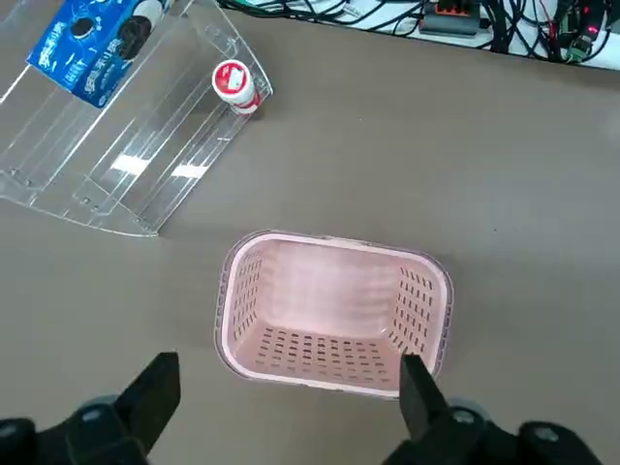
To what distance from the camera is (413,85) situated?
0.639 metres

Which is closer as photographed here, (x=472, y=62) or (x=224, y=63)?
(x=224, y=63)

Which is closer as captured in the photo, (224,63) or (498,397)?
(224,63)

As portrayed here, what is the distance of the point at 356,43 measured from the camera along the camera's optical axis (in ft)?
2.080

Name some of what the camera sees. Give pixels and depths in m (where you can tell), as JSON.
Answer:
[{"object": "clear acrylic rack", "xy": [136, 164]}, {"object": "small red-capped bottle", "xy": [233, 86], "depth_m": 0.520}, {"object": "blue packet", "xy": [92, 53], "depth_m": 0.380}, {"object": "pink basket", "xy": [335, 311], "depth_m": 0.657}]

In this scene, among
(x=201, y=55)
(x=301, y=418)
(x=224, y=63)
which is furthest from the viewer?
(x=301, y=418)

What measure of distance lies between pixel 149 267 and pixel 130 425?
59.8 centimetres

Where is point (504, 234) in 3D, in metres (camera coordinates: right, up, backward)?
(0.338, 0.005, -0.657)

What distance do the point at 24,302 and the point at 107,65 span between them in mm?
487

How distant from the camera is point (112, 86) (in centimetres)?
43.2

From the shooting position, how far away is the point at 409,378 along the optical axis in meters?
0.122

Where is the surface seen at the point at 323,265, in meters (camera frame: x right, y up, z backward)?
(0.020, -0.048, -0.651)

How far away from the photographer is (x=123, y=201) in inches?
25.30

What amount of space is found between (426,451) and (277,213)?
58.7 cm

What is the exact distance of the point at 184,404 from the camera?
2.203 ft

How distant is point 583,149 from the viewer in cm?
64.8

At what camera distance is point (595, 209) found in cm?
65.5

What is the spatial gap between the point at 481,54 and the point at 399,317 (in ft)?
1.536
